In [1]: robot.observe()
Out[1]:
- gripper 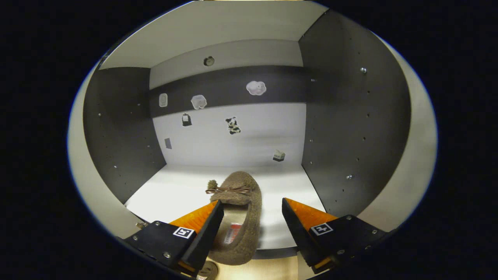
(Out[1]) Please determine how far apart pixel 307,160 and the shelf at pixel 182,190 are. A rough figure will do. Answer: 350 mm
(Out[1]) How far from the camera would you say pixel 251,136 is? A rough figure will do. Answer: 338 mm
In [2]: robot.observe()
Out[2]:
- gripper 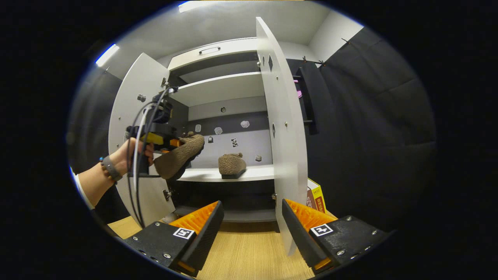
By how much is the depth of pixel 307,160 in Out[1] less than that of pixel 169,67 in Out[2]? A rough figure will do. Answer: 110 mm
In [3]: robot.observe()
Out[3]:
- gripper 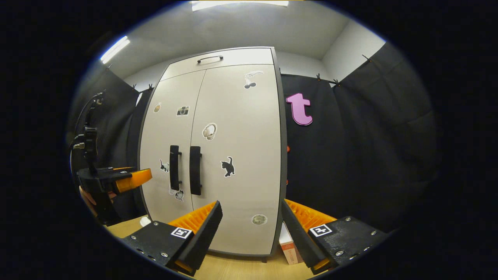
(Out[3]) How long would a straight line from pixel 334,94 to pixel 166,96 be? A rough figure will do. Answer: 1088 mm
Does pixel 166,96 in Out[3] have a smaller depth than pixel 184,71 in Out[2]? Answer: Yes
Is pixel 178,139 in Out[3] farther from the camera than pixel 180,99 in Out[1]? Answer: Yes
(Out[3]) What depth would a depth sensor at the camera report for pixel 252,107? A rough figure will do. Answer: 337 mm
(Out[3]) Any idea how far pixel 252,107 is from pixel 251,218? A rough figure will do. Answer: 363 mm
